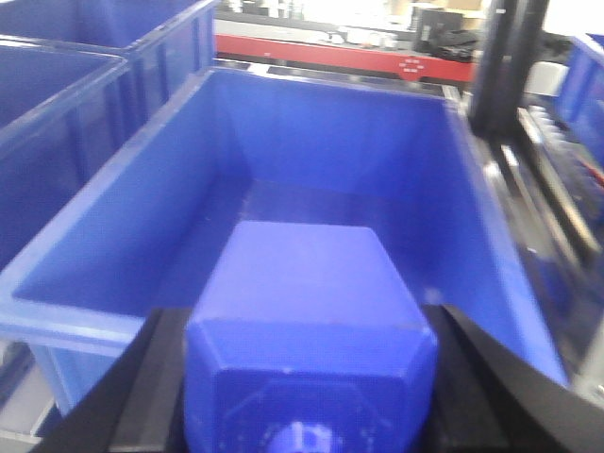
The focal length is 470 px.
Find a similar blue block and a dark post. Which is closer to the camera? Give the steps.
Similar blue block: at (302, 284), depth ~ 8.6 cm
Dark post: at (505, 66), depth ~ 89.3 cm
Depths: 8.6 < 89.3
Answer: similar blue block
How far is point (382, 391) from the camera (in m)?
0.068
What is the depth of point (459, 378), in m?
0.082
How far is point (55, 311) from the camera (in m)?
0.286
